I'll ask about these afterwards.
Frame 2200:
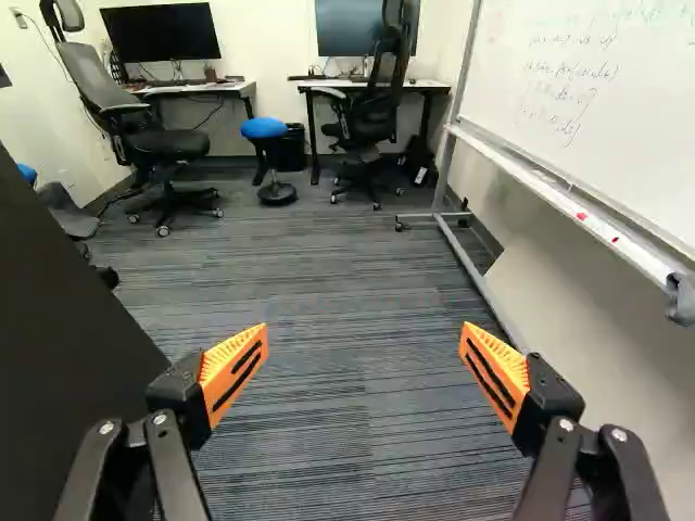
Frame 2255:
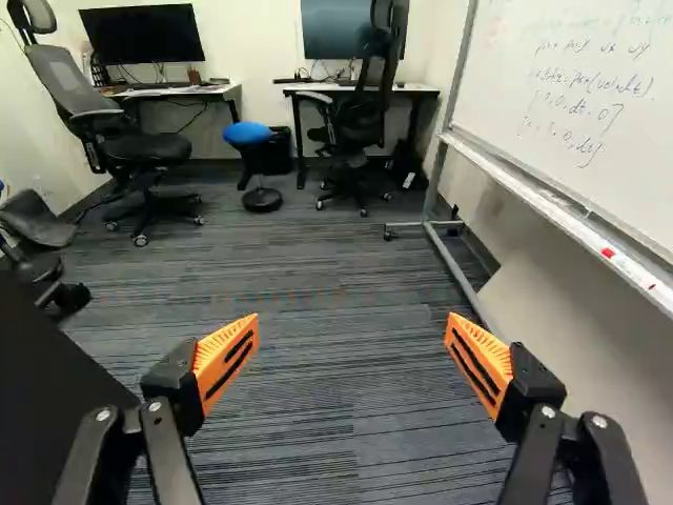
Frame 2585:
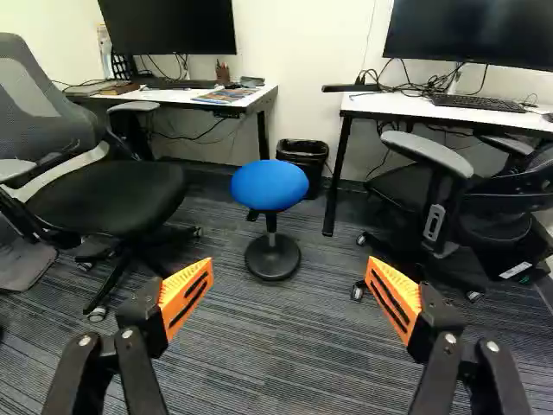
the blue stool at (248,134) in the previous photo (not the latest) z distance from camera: 164 cm
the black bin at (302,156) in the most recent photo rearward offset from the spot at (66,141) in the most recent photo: 64 cm
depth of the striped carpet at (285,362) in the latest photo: 84 cm
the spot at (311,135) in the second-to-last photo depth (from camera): 188 cm
